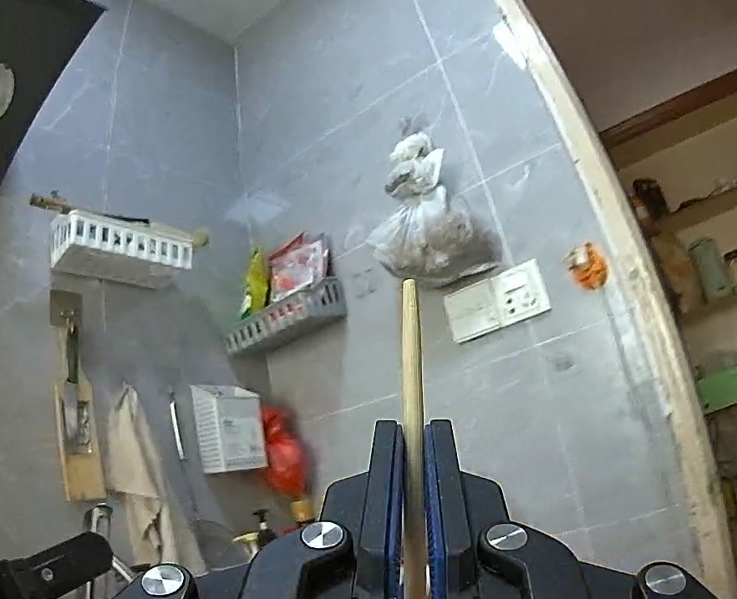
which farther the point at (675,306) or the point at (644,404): The point at (675,306).
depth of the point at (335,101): 43.7 in.
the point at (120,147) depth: 38.9 in.
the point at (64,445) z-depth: 26.9 in.
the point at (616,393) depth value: 26.7 in.
